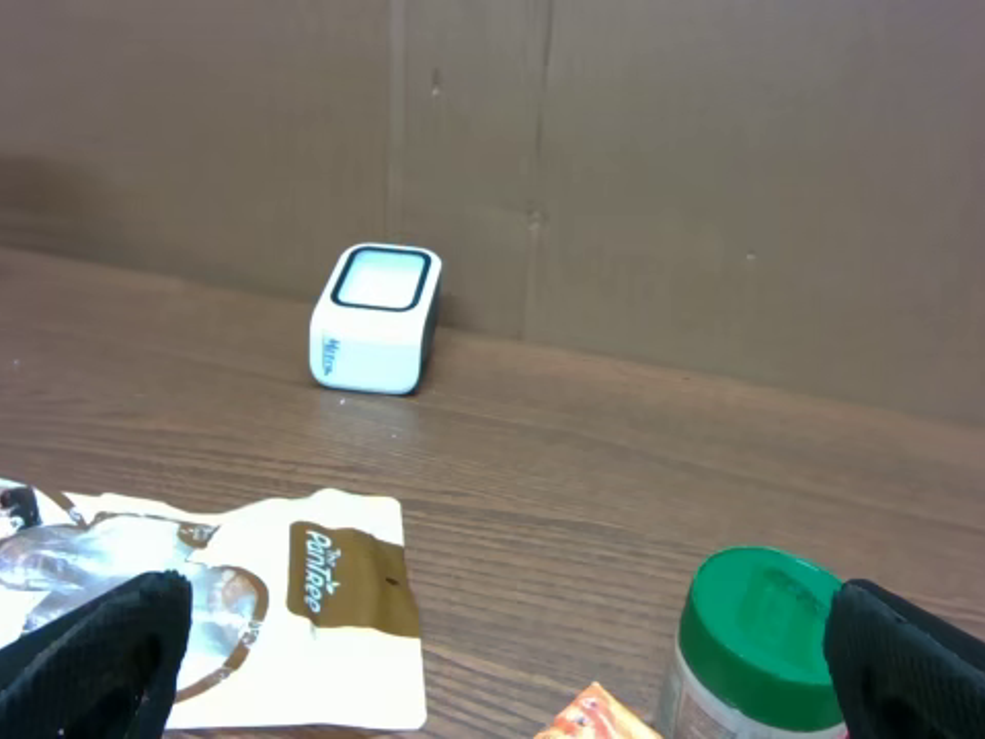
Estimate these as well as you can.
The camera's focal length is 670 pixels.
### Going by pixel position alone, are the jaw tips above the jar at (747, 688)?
yes

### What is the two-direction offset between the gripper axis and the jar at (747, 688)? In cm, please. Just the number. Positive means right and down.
(8.0, 12.2)

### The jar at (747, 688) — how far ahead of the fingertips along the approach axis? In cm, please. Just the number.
8.8

